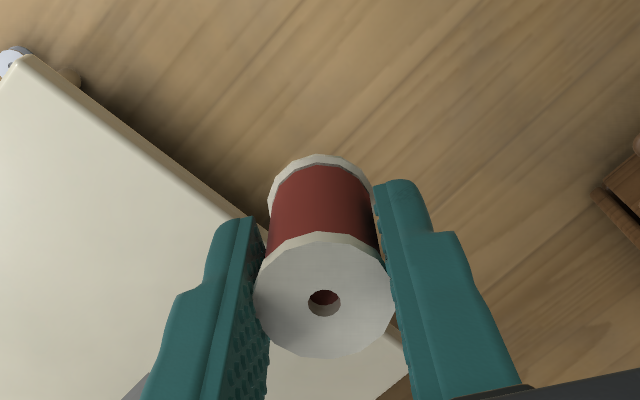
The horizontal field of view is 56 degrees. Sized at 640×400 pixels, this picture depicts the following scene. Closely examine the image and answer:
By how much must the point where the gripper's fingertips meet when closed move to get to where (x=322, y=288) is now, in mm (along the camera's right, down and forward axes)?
(0, 10, -29)

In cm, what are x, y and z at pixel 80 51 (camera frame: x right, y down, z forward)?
(-14.8, -9.2, 37.2)

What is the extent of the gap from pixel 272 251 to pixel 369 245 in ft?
0.068

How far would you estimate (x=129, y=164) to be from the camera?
1.120ft

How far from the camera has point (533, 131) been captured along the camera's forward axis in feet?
1.308

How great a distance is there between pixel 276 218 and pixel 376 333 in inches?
1.41

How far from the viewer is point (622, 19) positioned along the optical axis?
0.367m

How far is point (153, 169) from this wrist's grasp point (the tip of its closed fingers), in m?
0.215

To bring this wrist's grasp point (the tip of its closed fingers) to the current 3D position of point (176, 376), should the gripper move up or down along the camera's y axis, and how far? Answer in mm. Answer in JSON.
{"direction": "down", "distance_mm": 21}

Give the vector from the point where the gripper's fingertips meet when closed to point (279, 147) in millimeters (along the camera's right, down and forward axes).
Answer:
(-28, -44, 249)

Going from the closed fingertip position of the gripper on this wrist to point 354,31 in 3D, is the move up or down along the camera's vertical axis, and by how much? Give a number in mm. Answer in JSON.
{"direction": "up", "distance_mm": 112}

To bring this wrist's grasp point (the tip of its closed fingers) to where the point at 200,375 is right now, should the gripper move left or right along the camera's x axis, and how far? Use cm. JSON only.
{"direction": "left", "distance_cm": 2.0}

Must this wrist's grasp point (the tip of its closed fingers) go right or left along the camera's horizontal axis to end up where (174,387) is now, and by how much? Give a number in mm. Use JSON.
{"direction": "left", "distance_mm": 24}

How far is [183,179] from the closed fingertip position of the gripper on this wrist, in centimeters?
21.5

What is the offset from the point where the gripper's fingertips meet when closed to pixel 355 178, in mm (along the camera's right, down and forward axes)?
(9, -14, 6)

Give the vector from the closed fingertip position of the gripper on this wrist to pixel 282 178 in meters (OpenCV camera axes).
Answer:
(-0.011, -0.014, 0.009)

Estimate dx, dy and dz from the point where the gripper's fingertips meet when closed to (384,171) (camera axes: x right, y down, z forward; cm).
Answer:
(4.3, -2.8, 25.8)

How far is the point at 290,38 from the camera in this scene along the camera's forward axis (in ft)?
1.214

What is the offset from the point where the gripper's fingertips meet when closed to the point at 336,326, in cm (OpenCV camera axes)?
(0.3, 1.8, -2.5)

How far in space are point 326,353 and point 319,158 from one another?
5.3 centimetres
